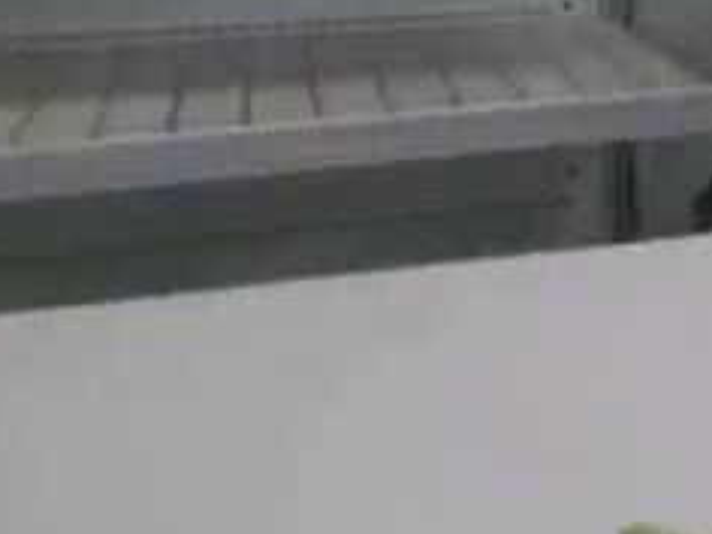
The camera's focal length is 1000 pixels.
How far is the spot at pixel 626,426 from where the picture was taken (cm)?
It's about 30.8 cm away.
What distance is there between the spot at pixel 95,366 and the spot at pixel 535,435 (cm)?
Estimated: 16.8 cm.
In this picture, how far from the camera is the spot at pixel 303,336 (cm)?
Around 38.8 cm.
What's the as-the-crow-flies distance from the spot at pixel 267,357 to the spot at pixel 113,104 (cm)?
Around 57.7 cm.
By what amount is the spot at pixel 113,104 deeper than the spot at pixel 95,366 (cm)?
Around 51.6 cm, I think.
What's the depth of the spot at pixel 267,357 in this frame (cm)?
It's 37.8 cm away.
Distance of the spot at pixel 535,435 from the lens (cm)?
Somewhere near 31.1 cm.
